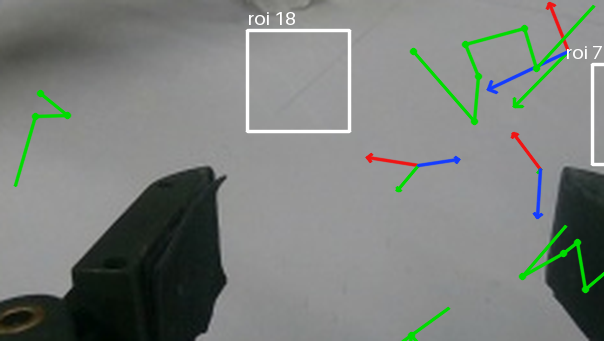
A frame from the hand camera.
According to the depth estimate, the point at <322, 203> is 20 centimetres from the camera.
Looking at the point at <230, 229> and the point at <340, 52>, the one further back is the point at <340, 52>.
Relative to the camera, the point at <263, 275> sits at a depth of 18 centimetres.
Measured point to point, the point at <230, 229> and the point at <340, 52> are 11 centimetres apart.
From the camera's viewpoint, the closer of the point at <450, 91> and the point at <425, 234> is the point at <425, 234>.
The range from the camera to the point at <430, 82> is 24 centimetres.
